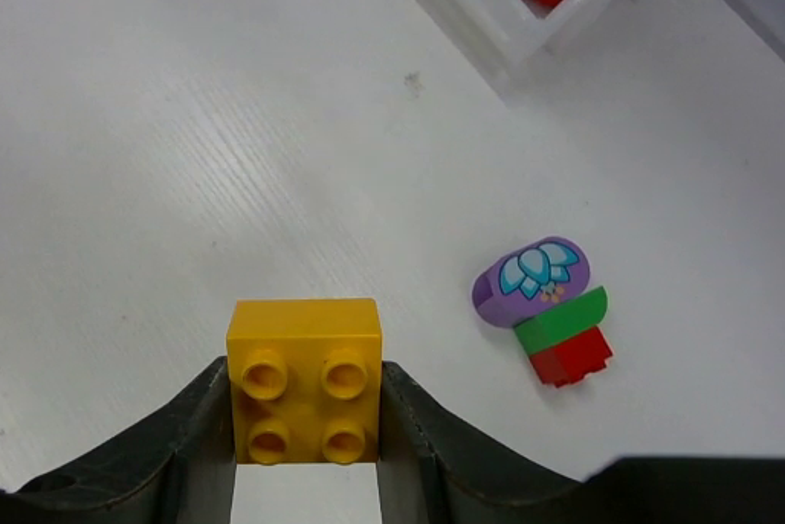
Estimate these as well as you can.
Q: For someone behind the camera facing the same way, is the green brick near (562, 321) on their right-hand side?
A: yes
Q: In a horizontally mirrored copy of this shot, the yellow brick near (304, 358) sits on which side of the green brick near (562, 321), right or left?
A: right
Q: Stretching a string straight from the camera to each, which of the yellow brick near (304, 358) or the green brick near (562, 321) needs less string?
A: the yellow brick
